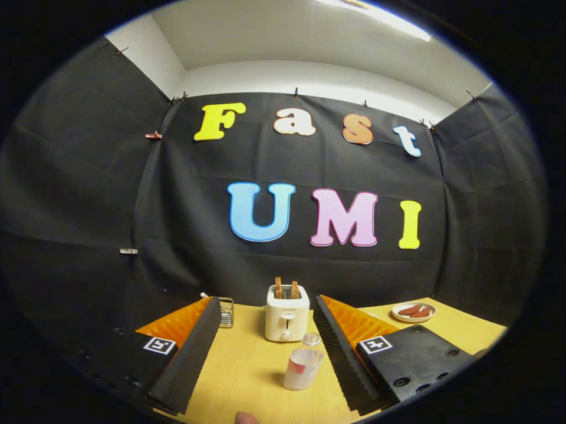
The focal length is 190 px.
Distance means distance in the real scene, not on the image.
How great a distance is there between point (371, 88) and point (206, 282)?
2119 mm

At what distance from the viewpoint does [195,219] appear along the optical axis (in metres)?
0.821

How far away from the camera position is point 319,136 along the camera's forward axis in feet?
3.377

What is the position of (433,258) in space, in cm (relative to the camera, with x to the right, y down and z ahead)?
(101.0, 33.4, 96.0)

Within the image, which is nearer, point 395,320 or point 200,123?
point 395,320

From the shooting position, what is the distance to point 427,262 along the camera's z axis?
94.7 cm

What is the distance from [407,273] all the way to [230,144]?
4.290 ft

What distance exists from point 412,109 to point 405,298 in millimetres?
1864

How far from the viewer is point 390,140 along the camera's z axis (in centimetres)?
110.9

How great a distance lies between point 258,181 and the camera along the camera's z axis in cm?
92.2

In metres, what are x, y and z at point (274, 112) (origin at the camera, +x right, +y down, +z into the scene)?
(-0.043, -0.699, 1.040)

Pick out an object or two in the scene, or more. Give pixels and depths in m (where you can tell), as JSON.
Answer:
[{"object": "white plate", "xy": [413, 311], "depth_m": 0.565}, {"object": "small clear bottle", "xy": [303, 365]}, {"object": "white toaster", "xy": [287, 318], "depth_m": 0.431}, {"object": "yellow worktop", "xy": [243, 370]}]

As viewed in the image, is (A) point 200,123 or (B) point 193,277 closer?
(B) point 193,277

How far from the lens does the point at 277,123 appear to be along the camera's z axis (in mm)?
1029

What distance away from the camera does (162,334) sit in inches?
2.75

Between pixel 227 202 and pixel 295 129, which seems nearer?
pixel 227 202

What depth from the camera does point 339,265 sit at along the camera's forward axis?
87.5 centimetres

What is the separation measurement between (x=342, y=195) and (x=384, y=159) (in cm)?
44.6
